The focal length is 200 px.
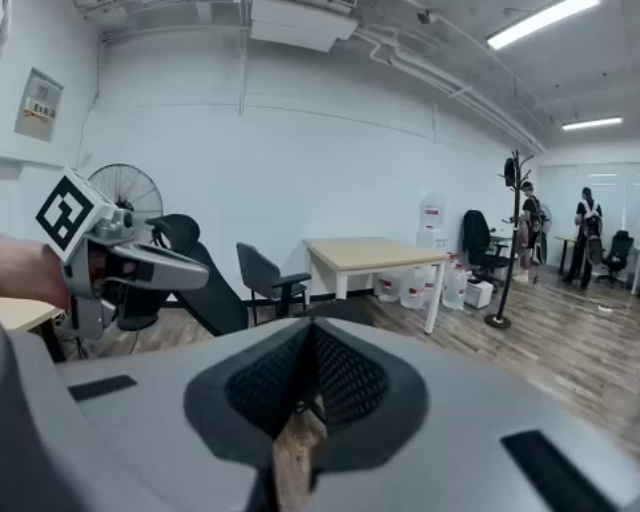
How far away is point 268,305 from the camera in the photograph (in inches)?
87.35

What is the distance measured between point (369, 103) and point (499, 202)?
342.1 centimetres

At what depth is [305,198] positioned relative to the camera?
204.6 centimetres

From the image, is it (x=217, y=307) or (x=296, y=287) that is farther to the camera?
(x=296, y=287)

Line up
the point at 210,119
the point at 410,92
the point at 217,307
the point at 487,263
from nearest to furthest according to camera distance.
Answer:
the point at 217,307
the point at 210,119
the point at 410,92
the point at 487,263

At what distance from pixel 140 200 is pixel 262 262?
1.307m

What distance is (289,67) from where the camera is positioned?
1.615m

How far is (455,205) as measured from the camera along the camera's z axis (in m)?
2.772

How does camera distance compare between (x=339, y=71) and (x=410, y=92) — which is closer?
(x=339, y=71)

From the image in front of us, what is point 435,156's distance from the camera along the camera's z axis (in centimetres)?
245.7

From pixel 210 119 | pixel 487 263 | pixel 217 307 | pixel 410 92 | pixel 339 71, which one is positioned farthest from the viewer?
pixel 487 263

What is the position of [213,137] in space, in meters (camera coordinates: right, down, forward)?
(-1.059, -1.135, 1.613)

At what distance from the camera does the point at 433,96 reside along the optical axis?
7.331ft

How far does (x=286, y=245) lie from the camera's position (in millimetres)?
2107

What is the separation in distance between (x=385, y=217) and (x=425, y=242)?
678 millimetres

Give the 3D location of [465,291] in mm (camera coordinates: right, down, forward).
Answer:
(1677, 468, 2086)

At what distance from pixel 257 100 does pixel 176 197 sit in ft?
4.260

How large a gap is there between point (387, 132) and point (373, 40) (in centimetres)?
109.3

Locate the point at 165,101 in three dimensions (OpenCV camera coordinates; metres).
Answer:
(-1.585, -1.498, 1.343)

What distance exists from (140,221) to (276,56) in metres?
2.234

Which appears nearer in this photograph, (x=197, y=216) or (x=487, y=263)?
(x=197, y=216)

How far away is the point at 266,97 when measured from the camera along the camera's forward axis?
5.422 ft

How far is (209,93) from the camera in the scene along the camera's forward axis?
4.806 feet
